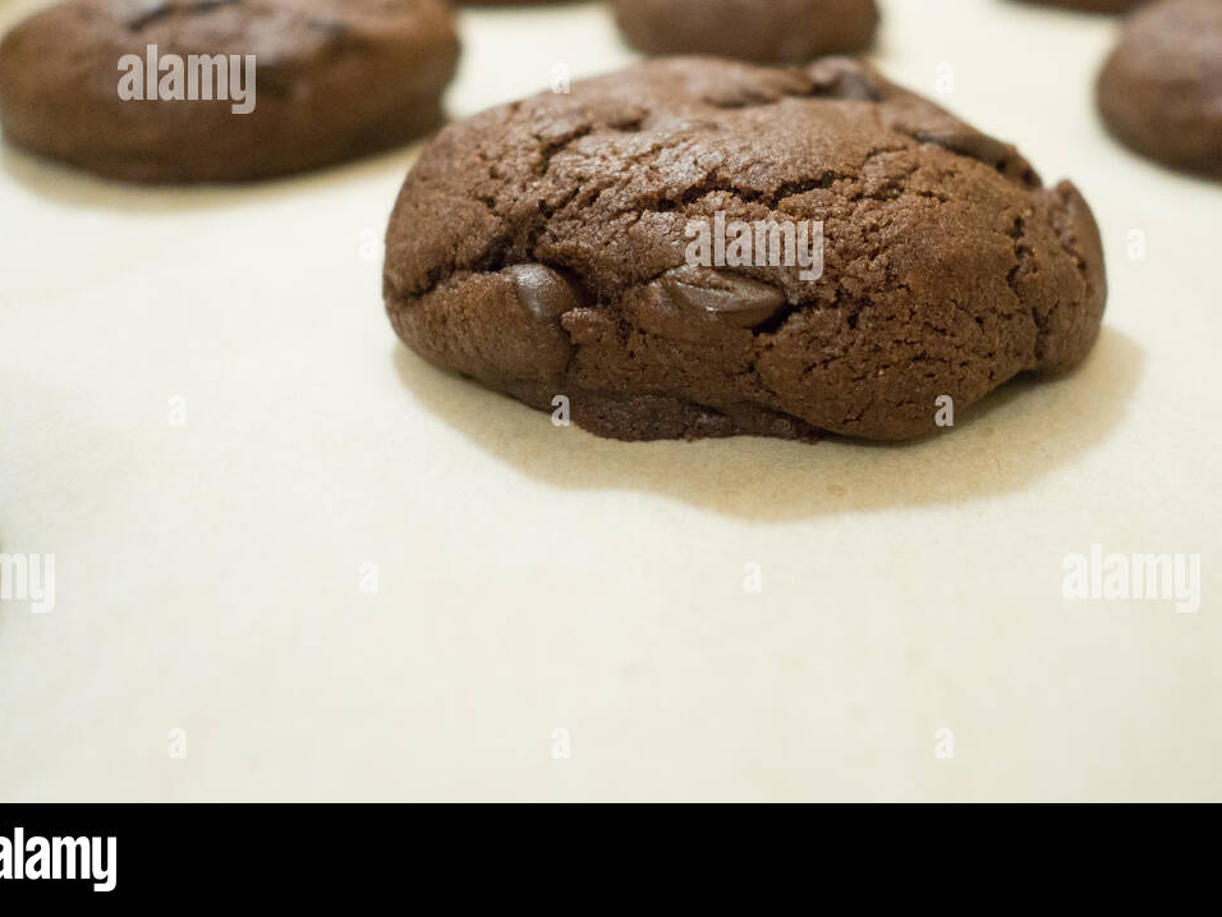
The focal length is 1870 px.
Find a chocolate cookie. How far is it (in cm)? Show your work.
Location: (739, 253)
Edges: (386, 238), (1103, 269)
Size in pixels = √((1103 − 386)² + (269 − 238)²) = 718 px
Physical size ≈ 6.9 cm
Depth = focal length × physical size / size in pixels = 1870 × 6.9 / 718 = 18.0 cm
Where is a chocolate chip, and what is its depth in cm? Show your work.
Location: (722, 296)
Edges: (661, 280), (781, 307)
Size in pixels = √((781 − 661)² + (307 − 280)²) = 123 px
Physical size ≈ 1.1 cm
Depth = focal length × physical size / size in pixels = 1870 × 1.1 / 123 = 16.7 cm
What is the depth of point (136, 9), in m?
0.24
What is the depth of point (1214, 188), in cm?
23.9
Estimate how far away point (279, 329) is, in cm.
19.7
